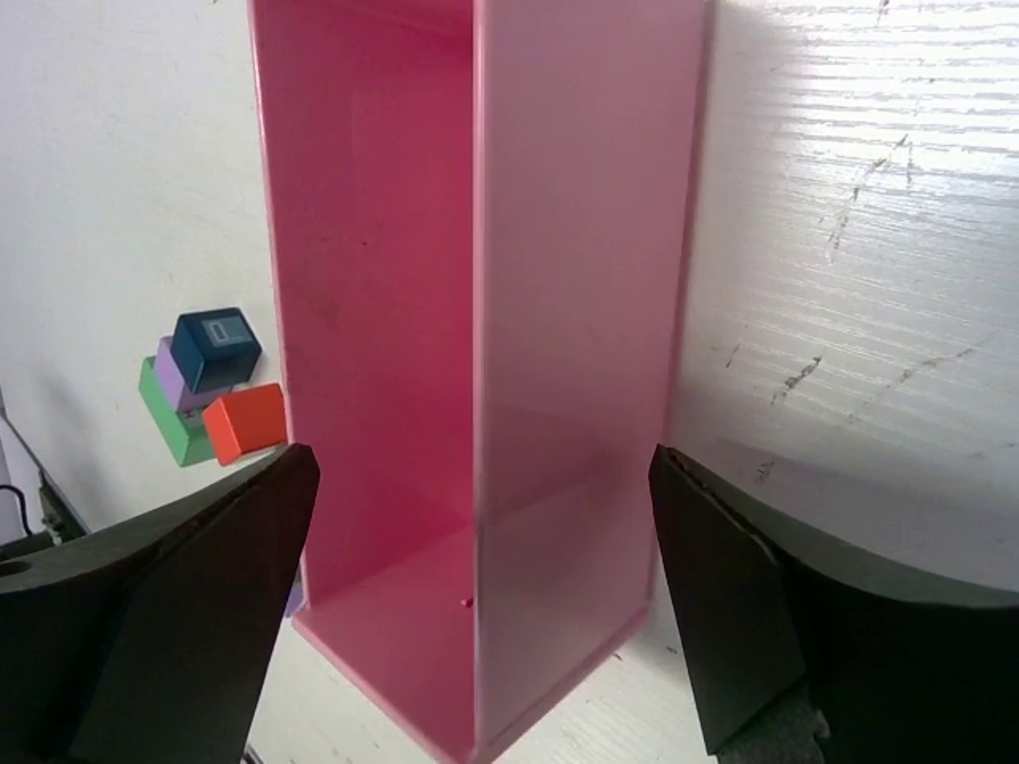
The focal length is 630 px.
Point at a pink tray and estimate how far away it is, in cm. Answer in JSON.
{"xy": [480, 159], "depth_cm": 9.8}
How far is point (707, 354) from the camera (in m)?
0.158
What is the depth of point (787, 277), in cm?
14.1
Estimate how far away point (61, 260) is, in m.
0.511
